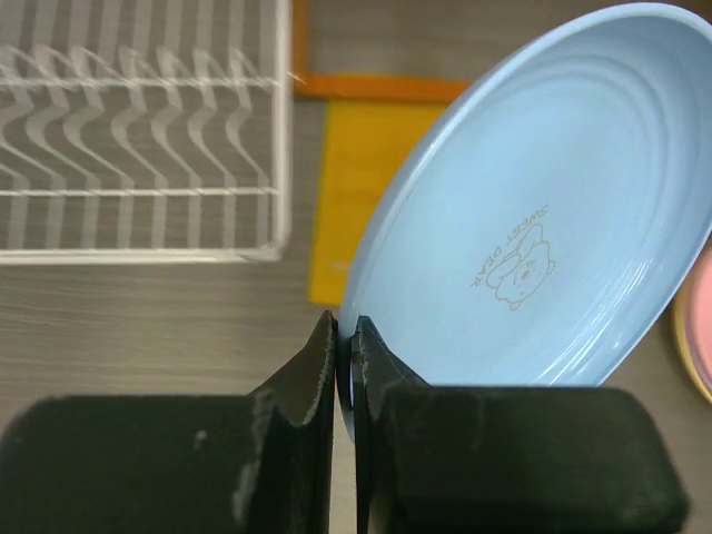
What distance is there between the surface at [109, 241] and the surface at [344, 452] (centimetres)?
About 28.1 cm, straight-line.
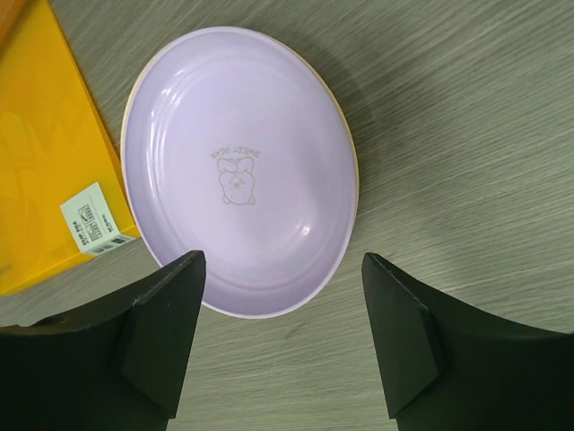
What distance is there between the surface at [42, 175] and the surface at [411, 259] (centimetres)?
About 36.9 cm, straight-line.
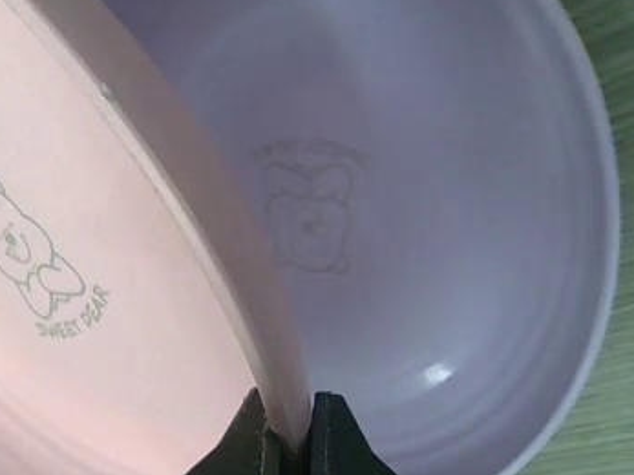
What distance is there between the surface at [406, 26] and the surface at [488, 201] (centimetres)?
About 5.7 cm, straight-line.
